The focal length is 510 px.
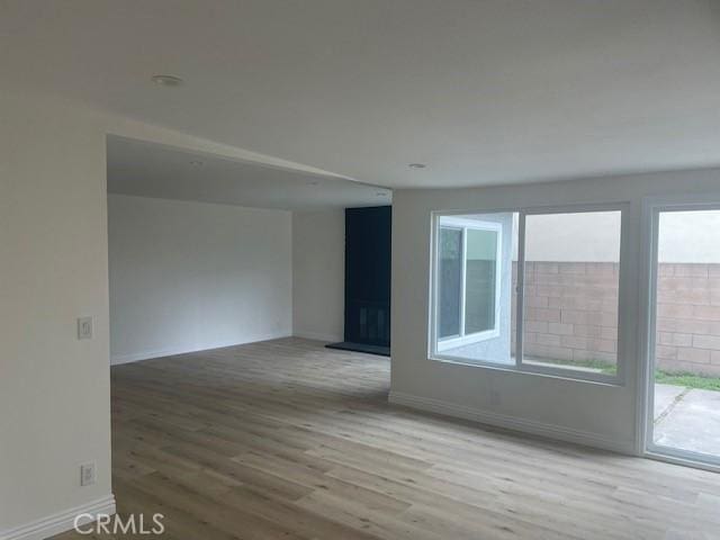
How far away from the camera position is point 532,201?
14.9 ft

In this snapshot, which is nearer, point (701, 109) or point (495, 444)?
point (701, 109)

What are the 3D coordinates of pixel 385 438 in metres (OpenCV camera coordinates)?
(0.21, 1.43, 4.35)

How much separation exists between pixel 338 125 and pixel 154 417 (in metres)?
3.46

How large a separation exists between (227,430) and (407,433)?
158cm

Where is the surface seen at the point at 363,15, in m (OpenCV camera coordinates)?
(0.01, -0.79, 1.59)

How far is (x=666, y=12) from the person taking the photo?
1505 millimetres

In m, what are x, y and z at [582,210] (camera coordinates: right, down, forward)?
(1.88, -0.50, 4.34)

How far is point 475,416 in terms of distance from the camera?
485 centimetres

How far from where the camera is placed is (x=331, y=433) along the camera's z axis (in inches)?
175

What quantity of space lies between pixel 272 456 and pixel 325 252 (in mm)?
5697

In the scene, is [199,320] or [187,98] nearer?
[187,98]

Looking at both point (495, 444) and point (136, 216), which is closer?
point (495, 444)

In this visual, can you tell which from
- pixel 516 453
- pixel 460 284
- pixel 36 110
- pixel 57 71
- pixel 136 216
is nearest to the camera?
pixel 57 71

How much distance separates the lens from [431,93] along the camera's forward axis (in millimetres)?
2316

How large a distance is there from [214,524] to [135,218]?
18.0ft

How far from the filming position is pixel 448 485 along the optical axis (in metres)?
3.46

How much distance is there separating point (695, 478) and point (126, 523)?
3764mm

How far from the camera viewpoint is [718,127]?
8.68 ft

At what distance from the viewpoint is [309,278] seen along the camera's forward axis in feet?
31.5

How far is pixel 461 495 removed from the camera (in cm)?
331

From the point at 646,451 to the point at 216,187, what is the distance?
5.08 m

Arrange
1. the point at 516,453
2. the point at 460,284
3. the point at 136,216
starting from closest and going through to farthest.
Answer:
the point at 516,453, the point at 460,284, the point at 136,216
